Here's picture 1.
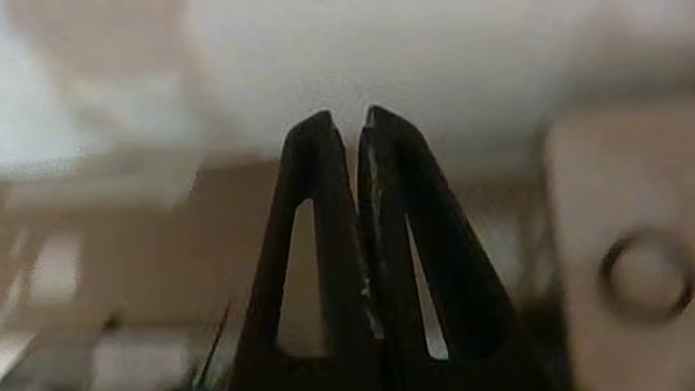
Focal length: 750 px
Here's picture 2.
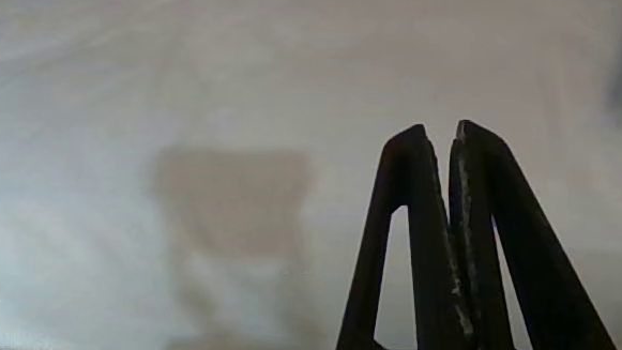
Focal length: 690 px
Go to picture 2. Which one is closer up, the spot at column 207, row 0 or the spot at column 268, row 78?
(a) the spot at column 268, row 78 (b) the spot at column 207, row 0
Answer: (a) the spot at column 268, row 78
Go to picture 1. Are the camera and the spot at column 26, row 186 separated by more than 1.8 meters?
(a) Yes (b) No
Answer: (b) No
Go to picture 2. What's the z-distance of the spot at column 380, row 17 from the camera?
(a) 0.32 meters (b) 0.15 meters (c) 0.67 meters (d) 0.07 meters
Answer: (c) 0.67 meters
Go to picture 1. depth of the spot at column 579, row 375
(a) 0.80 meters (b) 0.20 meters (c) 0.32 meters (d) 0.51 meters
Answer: (d) 0.51 meters
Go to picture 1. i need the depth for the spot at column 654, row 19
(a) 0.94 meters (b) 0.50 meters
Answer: (b) 0.50 meters
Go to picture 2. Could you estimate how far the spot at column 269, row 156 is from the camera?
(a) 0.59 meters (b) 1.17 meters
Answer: (a) 0.59 meters
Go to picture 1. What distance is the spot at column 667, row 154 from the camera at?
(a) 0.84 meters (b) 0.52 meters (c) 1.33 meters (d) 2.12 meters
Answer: (b) 0.52 meters
